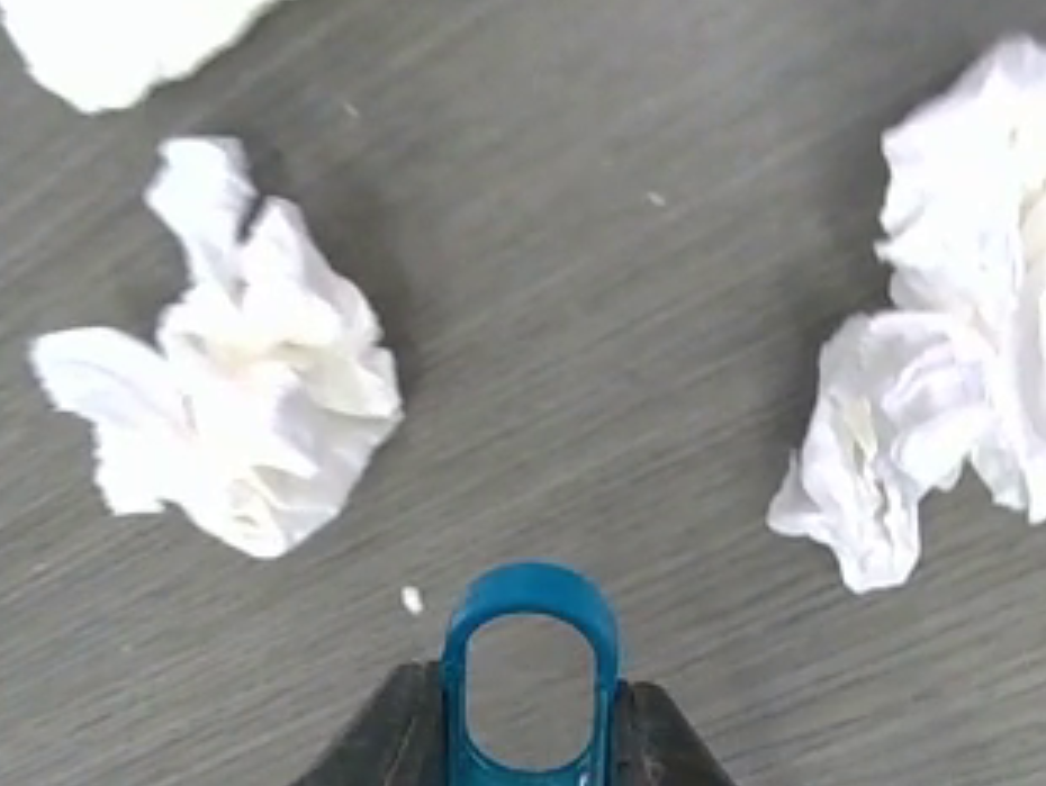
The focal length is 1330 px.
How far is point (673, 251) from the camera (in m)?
0.209
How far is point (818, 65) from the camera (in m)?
0.196
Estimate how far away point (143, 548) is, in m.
0.250
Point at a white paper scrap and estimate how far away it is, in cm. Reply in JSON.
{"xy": [244, 423], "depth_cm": 20.4}
